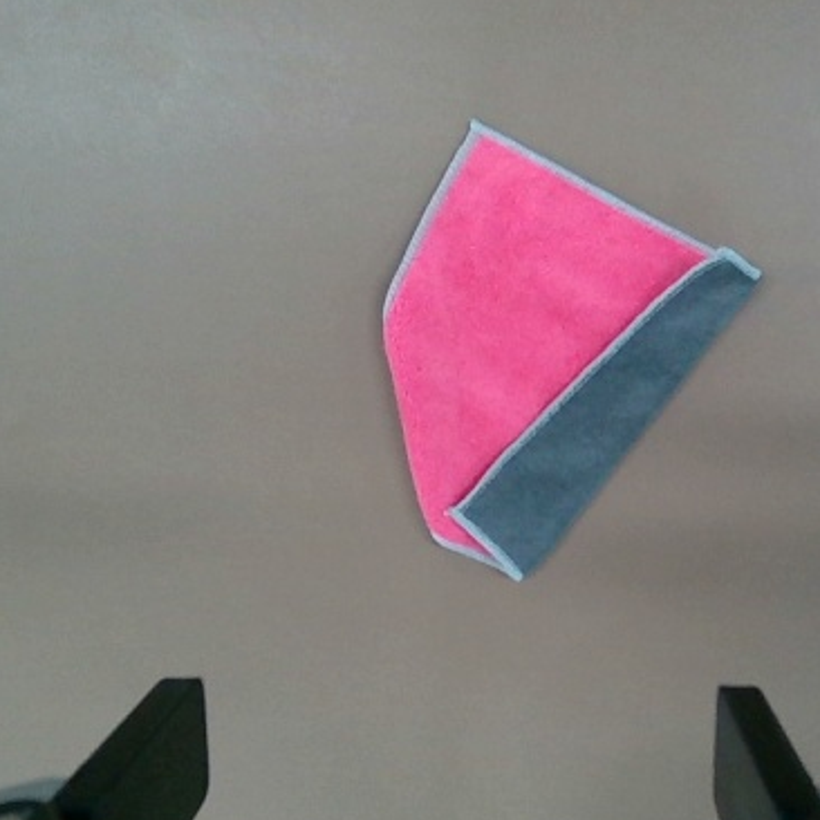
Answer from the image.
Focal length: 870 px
1. Along the gripper's pointing direction, would the towel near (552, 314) lie beyond a 30 cm advance? Return a boolean.
true
2. How much do I need to move up or down, in my own frame, to center the gripper on the towel in centimetres? Number only. Count down as positive.
-6.0
3. How much left-right adjustment before the fingers are lined up with the towel in centimetres? Number only. Use signs: + is right.
3.1
